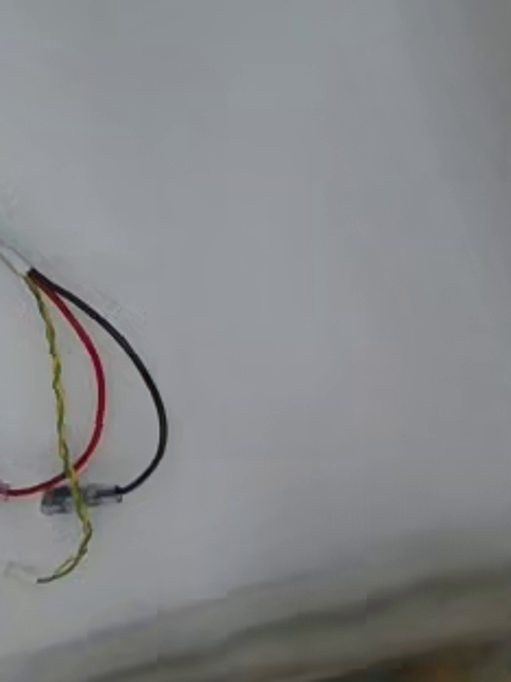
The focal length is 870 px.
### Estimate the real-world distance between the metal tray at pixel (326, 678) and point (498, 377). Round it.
around 8 cm

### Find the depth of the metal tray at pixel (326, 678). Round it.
around 21 cm

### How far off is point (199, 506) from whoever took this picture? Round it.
around 23 cm

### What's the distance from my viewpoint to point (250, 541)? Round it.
around 23 cm

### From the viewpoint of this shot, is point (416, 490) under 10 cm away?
nope

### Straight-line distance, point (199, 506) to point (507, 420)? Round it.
around 8 cm

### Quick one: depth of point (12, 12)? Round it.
around 21 cm

